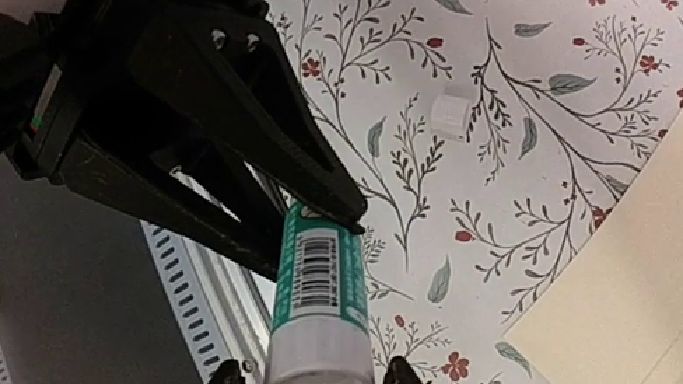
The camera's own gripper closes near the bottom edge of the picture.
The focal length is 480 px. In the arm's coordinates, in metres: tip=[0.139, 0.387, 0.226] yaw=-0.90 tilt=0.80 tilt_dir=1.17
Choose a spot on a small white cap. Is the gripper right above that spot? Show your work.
Small white cap: at (451, 114)
Going straight down, the gripper lands at: (311, 377)
Error right in the image ≈ 0.002 m
Error up in the image ≈ 0.107 m
Image right, in the arm's axes = (cos(yaw), sin(yaw)) = (cos(-0.90), sin(-0.90)) = (0.622, -0.783)
Image up, in the arm's axes = (-sin(yaw), cos(yaw)) = (0.783, 0.622)
Move = error right × image right + error up × image up = 0.002 × (0.622, -0.783) + 0.107 × (0.783, 0.622) = (0.085, 0.065) m
Goal = tip + move = (0.139, 0.387) + (0.085, 0.065) = (0.224, 0.452) m
Distance to move = √(0.085² + 0.065²) = 0.107 m
Lined up (within 0.02 m)? 0.107 ≥ 0.02, so no
